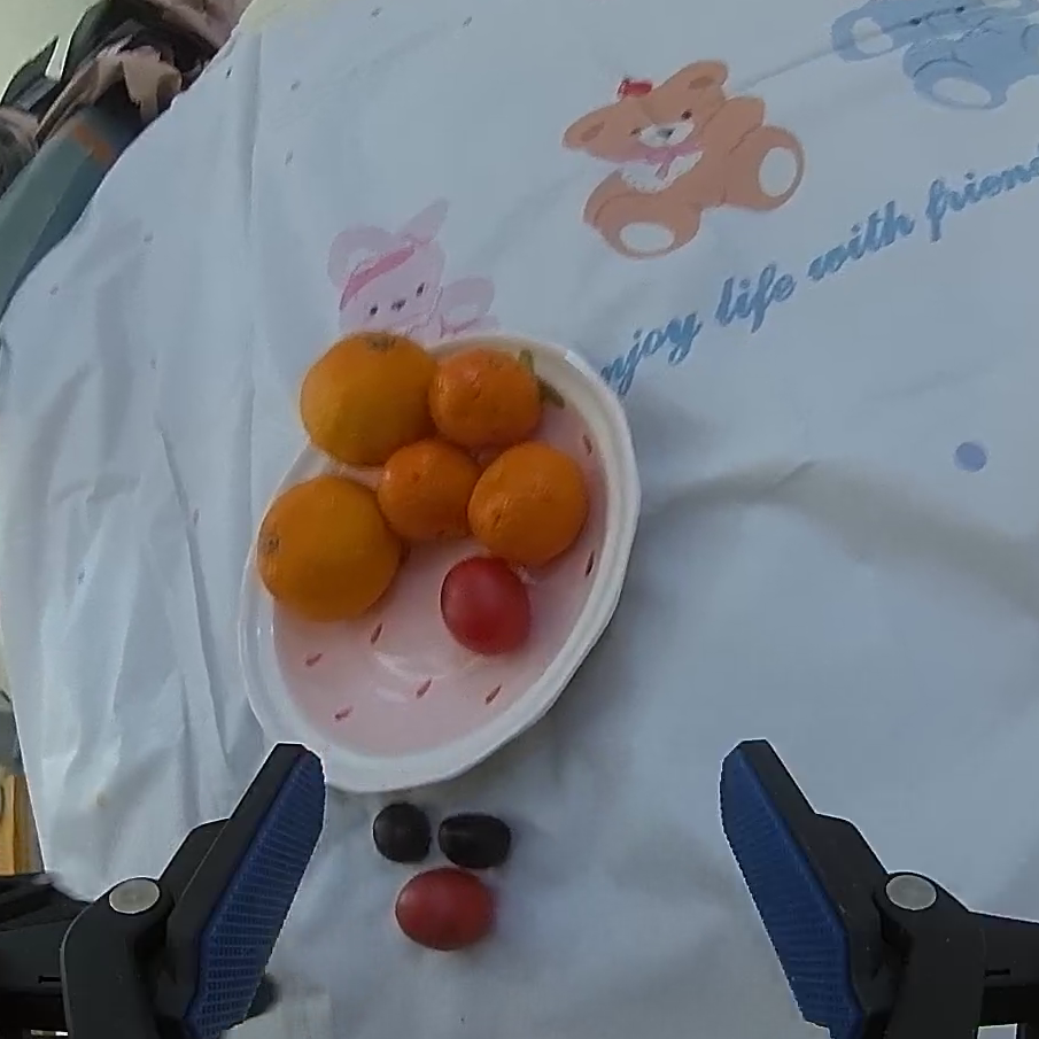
**Should a rope on the bear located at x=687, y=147 be pulled rightwards to centre it in the frame?**
No.

**Moving your eyes upward from the bottom of the picture, which do you hit first: the red fruit located at x=482, y=592 or the bear?**
The red fruit.

**Pushing the bear from its left side in the image, would it travel toward the middle or the edge of the photo?**
The edge.

